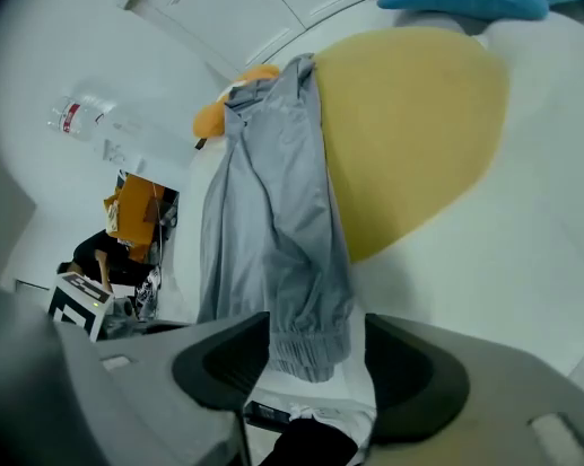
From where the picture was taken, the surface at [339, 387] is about 11.0 centimetres away.
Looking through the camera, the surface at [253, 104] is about 29.2 centimetres away.
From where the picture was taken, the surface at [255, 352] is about 9.4 centimetres away.
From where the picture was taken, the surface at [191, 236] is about 31.7 centimetres away.
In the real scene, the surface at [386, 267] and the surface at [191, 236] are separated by 33.8 centimetres, point to point.
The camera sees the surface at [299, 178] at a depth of 14.0 centimetres.
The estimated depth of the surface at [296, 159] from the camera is 14.5 centimetres.
